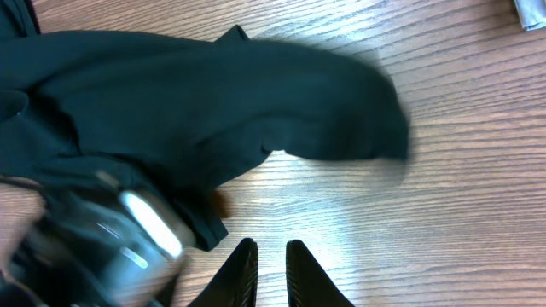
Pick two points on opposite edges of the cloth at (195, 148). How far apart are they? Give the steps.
Real size ≈ 21.2 cm
Edge pixels: (186, 223), (208, 42)
Size in pixels = √((208 - 186)² + (223 - 42)²) = 182 px
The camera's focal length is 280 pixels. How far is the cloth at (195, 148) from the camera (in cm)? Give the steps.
Distance from the camera = focal length · real size / size in pixels = 280 · 21.2 / 182 = 32.6 cm
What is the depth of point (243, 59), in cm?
28.9
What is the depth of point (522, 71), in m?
0.246
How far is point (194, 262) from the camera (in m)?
0.382
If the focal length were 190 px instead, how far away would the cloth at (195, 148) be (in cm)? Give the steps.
Distance from the camera = focal length · real size / size in pixels = 190 · 21.2 / 182 = 22.1 cm
